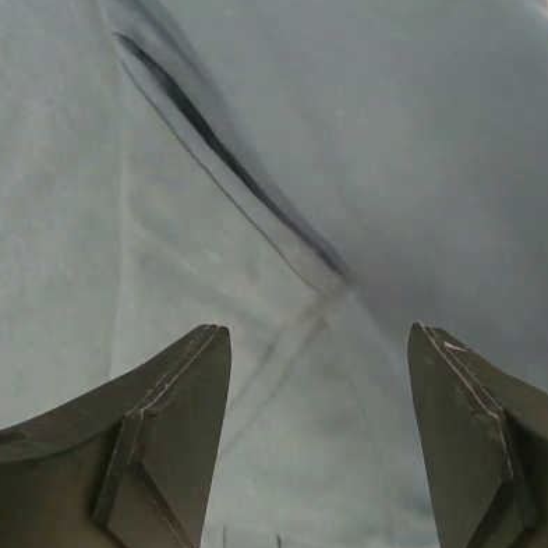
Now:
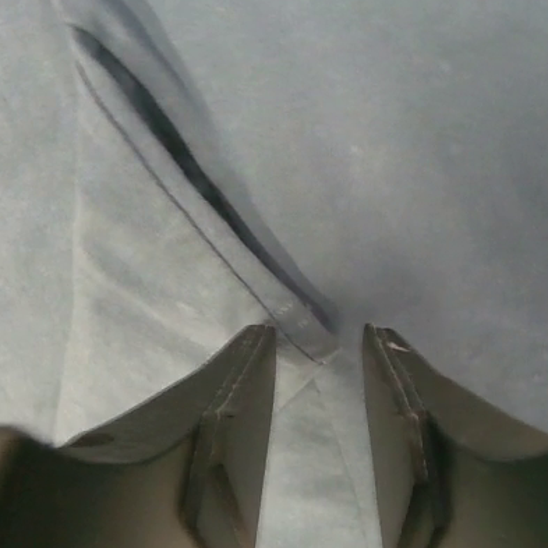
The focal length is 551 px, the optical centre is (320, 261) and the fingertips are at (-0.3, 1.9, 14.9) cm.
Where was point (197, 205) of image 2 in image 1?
[217, 165]
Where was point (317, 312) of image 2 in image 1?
[321, 255]
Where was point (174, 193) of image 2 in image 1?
[198, 155]
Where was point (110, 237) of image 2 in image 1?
[150, 199]
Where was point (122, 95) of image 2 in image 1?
[156, 82]
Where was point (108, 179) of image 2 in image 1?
[146, 148]
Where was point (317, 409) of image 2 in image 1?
[329, 347]
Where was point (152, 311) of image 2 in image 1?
[185, 262]
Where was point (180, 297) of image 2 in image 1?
[206, 247]
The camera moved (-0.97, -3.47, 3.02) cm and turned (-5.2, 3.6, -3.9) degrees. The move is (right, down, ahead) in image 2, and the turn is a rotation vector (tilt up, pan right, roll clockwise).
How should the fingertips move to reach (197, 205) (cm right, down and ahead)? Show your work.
Same point in image 1: (217, 165)
Lens distortion: small
With the camera's turn undone = (217, 165) rotated by (5.2, -3.6, 3.9) degrees = (187, 103)
Shift in y = 103 − 205 = -102 px
Pixels from centre = 103 − 261 = -158 px
Depth = (focal length × move down − pixels from centre × move ahead) ÷ shift = (551 × (-3.47) − (-158) × 3.02) ÷ (-102) = (-1911.97 − (-477.16)) ÷ (-102) = -1434.81 ÷ (-102) = 14.1 cm
Right of the camera = (x − centre x) × depth ÷ focal length = (197 − 320) × 14.1 ÷ 551 = -3.1 cm
Down from the camera = (y − centre y) × depth ÷ focal length = (205 − 261) × 14.1 ÷ 551 = -1.4 cm
From the fingertips = (right, down, depth) − fingertips = (-3.1, -1.4, 14.1) − (-0.3, 1.9, 14.9) = (-2.8, -3.3, -0.8) cm
Would closing now pinch that exact spot? no
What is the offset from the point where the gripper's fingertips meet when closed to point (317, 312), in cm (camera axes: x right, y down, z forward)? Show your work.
Same point in image 1: (321, 255)
Lens distortion: small
With the camera's turn undone = (321, 255) rotated by (5.2, -3.6, 3.9) degrees = (288, 204)
Shift in y = 204 − 312 = -108 px
Pixels from centre = 204 − 261 = -57 px
Depth = (focal length × move down − pixels from centre × move ahead) ÷ shift = (551 × (-3.47) − (-57) × 3.02) ÷ (-108) = (-1911.97 − (-172.14)) ÷ (-108) = -1739.83 ÷ (-108) = 16.1 cm
Right of the camera = (x − centre x) × depth ÷ focal length = (317 − 320) × 16.1 ÷ 551 = -0.1 cm
Down from the camera = (y − centre y) × depth ÷ focal length = (312 − 261) × 16.1 ÷ 551 = 1.5 cm
From the fingertips = (right, down, depth) − fingertips = (-0.1, 1.5, 16.1) − (-0.3, 1.9, 14.9) = (0.2, -0.4, 1.2) cm
Would closing now pinch that exact spot? maybe
